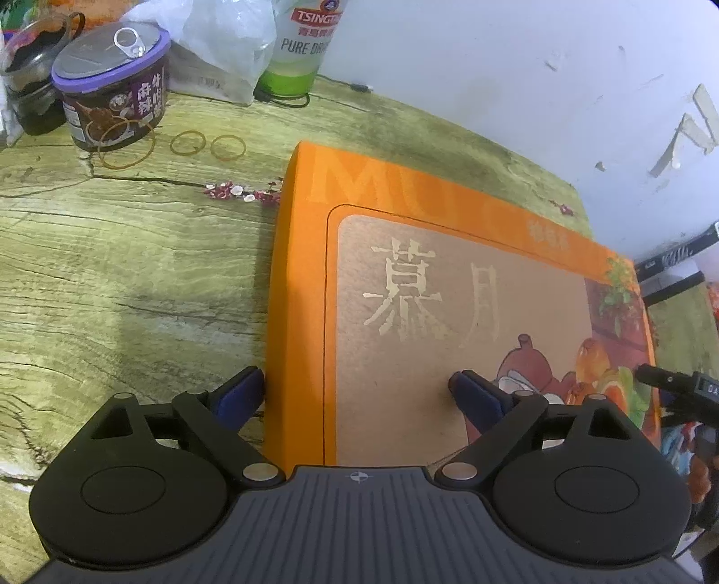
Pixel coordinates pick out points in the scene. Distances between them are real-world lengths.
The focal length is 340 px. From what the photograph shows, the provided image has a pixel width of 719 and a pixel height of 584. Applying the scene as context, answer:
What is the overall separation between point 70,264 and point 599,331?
36.9 cm

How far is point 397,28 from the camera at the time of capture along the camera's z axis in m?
0.26

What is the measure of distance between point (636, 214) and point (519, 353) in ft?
1.88

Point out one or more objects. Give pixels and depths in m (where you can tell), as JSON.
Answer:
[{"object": "clear plastic bag", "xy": [220, 40]}, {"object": "green wood-grain tabletop", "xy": [134, 279], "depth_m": 0.181}, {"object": "purple-lidded can", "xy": [112, 85], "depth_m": 0.149}, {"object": "green Tsingtao beer can", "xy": [301, 45], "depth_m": 0.230}]

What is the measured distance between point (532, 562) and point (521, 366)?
0.456 ft

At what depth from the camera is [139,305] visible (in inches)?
6.99

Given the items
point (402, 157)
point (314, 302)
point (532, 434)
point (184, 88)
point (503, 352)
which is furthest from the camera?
point (402, 157)

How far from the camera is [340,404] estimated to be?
0.411 feet

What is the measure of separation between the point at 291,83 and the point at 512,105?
0.26m

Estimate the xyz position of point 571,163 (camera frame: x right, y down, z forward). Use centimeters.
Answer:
(31.4, -20.0, 40.4)

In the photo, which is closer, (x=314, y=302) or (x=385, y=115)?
(x=314, y=302)

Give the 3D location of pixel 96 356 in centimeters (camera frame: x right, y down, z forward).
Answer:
(-15.8, 3.6, 15.6)

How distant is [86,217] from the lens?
0.18 m

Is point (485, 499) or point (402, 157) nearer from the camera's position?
point (485, 499)

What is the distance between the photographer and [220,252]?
0.688 ft

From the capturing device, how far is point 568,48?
23.9cm

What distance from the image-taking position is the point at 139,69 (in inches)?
6.14

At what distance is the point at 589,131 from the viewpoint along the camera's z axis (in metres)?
0.34
